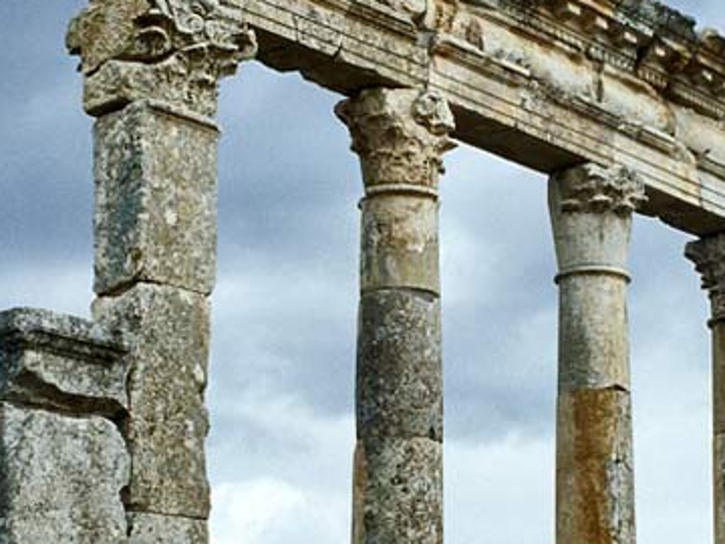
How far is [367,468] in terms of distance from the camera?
1252 centimetres

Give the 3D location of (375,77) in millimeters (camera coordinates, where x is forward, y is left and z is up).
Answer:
(12978, -97, 1428)

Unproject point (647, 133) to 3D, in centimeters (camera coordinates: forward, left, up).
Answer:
(1524, -247, 120)

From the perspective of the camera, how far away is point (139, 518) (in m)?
10.3

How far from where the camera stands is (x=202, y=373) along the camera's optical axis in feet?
35.7

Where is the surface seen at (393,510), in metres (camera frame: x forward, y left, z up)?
(12.30, -0.22, -1.68)

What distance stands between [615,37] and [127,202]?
569 cm

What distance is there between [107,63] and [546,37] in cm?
457

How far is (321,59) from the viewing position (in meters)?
12.8

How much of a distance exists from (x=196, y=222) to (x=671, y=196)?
581 cm

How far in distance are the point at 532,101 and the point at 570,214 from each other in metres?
1.06

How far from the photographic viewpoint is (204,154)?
11344mm

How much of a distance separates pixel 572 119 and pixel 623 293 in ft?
4.94

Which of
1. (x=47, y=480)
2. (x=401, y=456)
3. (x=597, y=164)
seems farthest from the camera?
(x=597, y=164)

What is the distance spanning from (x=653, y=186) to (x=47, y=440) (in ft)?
23.7

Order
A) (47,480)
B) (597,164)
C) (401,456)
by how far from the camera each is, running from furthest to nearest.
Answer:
(597,164)
(401,456)
(47,480)

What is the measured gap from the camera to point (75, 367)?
9944mm

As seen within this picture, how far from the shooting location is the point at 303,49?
12572 mm

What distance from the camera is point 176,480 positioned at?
10549mm

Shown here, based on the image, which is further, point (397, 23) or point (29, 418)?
point (397, 23)

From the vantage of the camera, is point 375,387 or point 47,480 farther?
point 375,387

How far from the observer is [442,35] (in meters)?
13.5

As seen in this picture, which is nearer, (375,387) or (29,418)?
(29,418)
